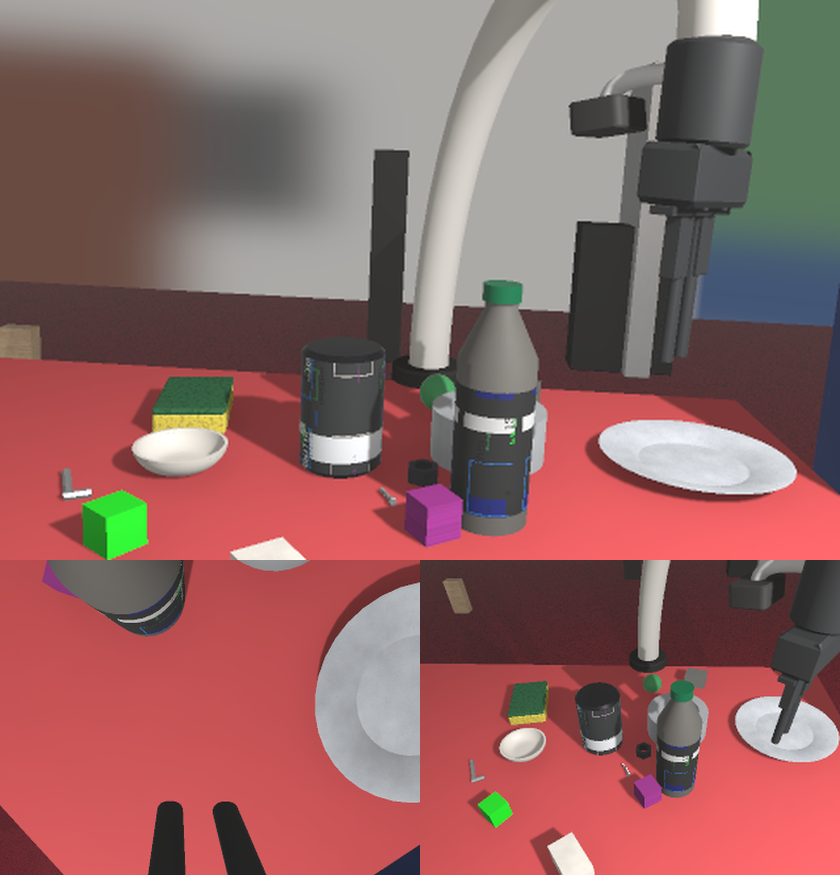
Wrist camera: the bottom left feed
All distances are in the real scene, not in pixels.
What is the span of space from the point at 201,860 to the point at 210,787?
7.0cm

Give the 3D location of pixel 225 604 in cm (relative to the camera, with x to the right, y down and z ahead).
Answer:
(1.2, -9.1, 29.4)

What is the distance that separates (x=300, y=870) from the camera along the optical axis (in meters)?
0.327

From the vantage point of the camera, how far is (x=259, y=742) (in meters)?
0.310

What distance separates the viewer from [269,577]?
11.55 inches

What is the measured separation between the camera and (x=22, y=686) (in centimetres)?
29.2

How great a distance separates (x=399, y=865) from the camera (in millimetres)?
466

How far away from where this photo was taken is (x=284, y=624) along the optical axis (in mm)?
299

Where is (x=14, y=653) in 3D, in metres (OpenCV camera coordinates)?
(-0.162, -0.053, 0.288)

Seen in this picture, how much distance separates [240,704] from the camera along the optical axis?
0.305m

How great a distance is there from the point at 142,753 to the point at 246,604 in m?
0.151

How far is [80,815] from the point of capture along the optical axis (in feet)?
1.013

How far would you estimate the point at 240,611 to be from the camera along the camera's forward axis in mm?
295

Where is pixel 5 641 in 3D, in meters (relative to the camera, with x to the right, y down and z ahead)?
(-0.168, -0.063, 0.286)
